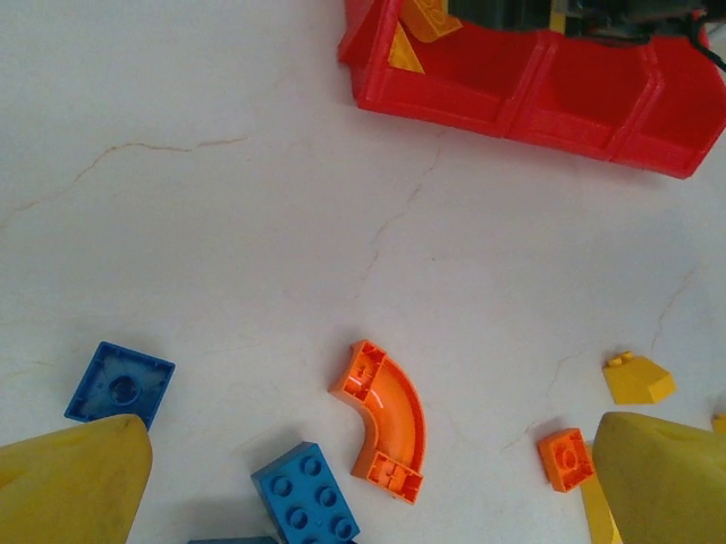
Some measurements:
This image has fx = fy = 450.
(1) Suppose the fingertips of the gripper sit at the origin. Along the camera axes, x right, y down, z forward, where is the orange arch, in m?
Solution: (0.005, 0.028, 0.152)
